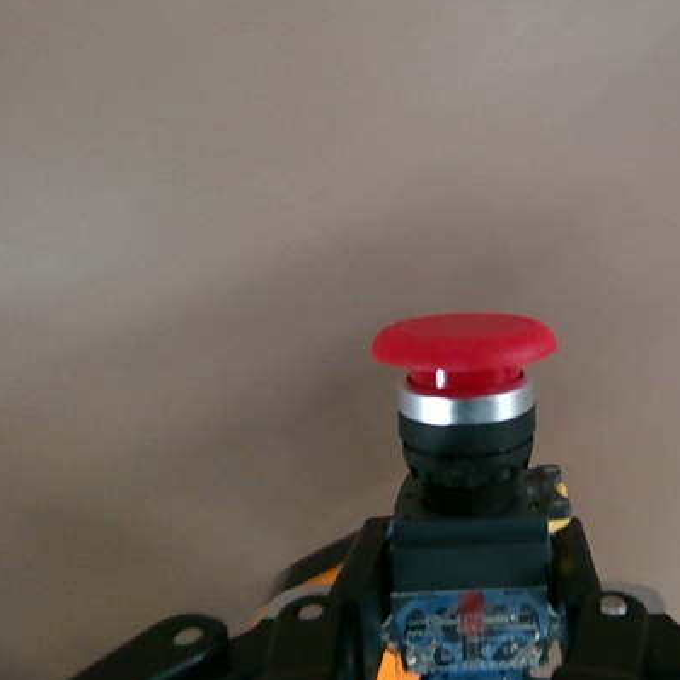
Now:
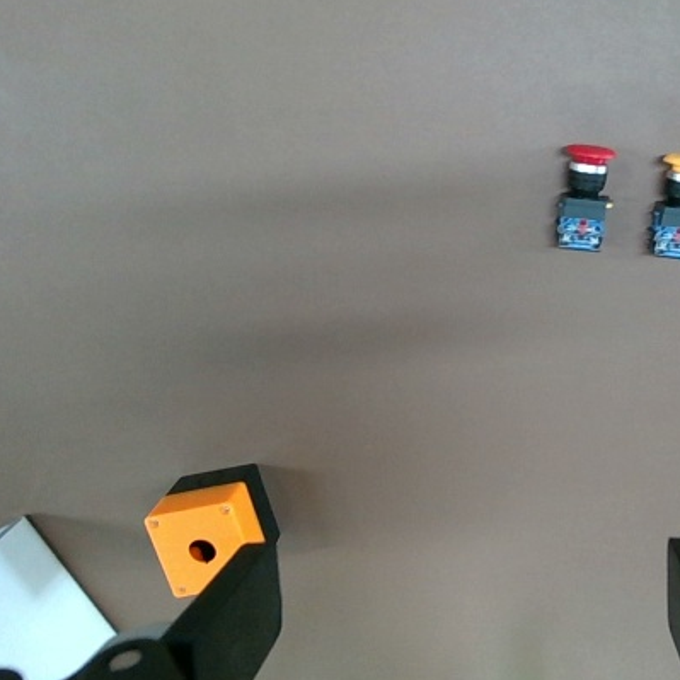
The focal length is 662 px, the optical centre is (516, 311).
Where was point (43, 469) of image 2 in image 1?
[95, 614]
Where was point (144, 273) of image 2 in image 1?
[127, 311]
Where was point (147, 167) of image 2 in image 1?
[79, 157]
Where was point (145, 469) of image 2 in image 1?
[221, 579]
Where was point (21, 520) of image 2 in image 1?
out of view
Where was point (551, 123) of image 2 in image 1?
out of view
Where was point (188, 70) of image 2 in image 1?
out of view
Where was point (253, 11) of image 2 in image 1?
out of view
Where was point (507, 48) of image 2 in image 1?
out of view
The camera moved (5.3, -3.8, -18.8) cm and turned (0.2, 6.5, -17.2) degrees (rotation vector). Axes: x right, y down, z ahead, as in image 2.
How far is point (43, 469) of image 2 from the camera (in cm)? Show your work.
In image 1: (95, 614)
Lens distortion: too large to triangulate
Estimated depth ≈ 56.9 cm
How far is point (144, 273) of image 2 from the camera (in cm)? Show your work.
In image 1: (127, 311)
Lens distortion: small
Corrected for the turn = (127, 311) rotated by (-0.2, -6.5, 17.2) degrees = (39, 178)
Parallax in x = 39 − 144 = -105 px
Pixels from centre = 39 − 516 = -477 px
Depth = (focal length × move right − pixels from centre × move ahead) ÷ parallax = (662 × 5.3 − (-477) × (-18.8)) ÷ (-105) = (3508.6 − 8967.6) ÷ (-105) = -5459 ÷ (-105) = 52.0 cm
